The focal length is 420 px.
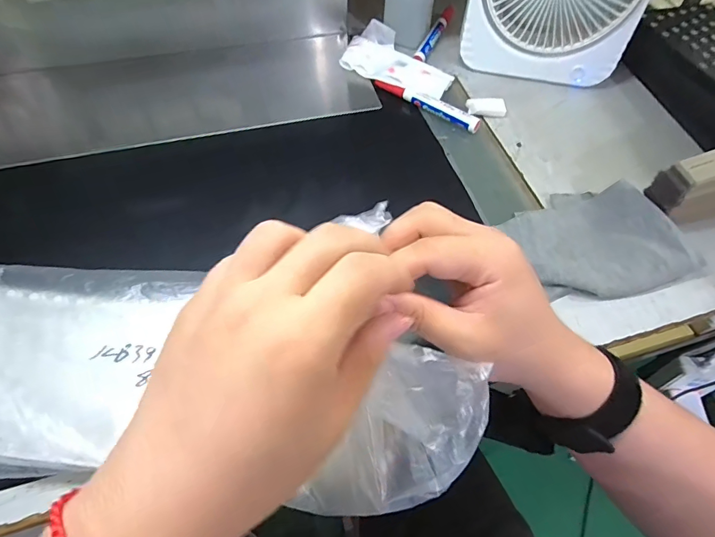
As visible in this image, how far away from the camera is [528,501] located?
0.63 metres

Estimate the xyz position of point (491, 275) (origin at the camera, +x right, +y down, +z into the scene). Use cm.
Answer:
(6.7, 0.3, 21.1)

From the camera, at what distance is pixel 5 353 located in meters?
0.32

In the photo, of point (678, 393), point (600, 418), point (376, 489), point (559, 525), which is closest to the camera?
point (376, 489)

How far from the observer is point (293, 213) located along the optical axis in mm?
416

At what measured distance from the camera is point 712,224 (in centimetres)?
43.2

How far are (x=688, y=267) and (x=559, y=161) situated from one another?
0.17 metres

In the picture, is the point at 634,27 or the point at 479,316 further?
the point at 634,27

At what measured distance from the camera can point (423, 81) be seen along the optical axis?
20.87 inches

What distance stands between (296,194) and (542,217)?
0.813 feet

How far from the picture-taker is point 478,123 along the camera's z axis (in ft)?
1.61

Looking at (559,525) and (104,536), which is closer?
(104,536)

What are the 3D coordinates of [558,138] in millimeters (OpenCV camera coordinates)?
(240, -155, 501)

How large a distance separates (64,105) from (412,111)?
491 millimetres

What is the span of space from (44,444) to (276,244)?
0.812 feet

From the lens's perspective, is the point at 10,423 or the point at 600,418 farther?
the point at 10,423

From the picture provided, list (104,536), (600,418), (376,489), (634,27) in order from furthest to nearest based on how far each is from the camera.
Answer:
1. (634,27)
2. (600,418)
3. (376,489)
4. (104,536)

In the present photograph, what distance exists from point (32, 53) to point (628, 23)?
73.5 centimetres

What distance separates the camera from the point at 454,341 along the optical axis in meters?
0.22

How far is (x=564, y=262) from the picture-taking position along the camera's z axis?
0.39 m

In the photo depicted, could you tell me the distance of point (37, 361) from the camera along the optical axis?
0.32 meters

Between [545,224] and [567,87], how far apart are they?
0.817 ft

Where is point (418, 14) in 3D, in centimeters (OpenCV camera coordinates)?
(8.1, -33.6, 55.9)
